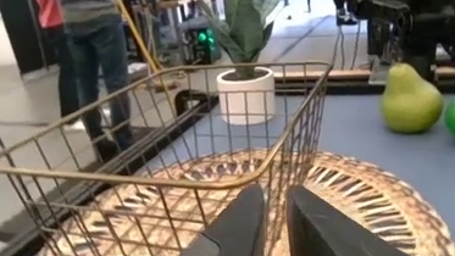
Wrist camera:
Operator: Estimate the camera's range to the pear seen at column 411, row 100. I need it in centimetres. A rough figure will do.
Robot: approximately 52 centimetres
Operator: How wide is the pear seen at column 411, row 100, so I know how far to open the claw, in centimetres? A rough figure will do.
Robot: approximately 8 centimetres
